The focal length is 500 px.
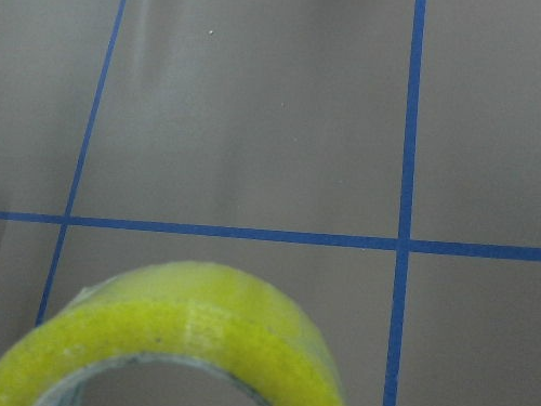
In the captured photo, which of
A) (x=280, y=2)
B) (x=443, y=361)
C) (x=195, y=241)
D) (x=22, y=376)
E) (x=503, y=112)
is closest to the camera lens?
(x=22, y=376)

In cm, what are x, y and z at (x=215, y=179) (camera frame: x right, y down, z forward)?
(-5.6, -2.5, 51.4)

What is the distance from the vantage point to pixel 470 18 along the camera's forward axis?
43.4cm

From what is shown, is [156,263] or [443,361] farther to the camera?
[156,263]

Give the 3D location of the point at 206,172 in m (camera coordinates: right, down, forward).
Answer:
(-0.067, -0.032, 0.522)

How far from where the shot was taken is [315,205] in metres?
0.455

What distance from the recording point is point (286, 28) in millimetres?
525

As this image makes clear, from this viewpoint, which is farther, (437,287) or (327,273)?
(327,273)

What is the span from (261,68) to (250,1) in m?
0.093

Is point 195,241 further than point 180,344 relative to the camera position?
Yes

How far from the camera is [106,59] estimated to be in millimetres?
647

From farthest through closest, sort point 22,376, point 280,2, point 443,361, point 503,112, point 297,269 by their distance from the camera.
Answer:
point 280,2 → point 297,269 → point 503,112 → point 443,361 → point 22,376

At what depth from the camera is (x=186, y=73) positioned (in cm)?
57.4

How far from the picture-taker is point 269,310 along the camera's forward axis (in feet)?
0.476

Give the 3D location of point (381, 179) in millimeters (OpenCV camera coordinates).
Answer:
(97, -21, 433)

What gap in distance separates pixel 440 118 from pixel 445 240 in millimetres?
106

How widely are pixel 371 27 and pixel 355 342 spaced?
0.293 meters

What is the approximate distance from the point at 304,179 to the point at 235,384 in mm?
348

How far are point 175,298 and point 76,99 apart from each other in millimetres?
589

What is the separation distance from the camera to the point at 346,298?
419mm

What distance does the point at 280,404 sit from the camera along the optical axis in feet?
0.420

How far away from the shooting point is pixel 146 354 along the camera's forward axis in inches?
5.04

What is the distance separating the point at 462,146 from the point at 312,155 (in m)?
0.135
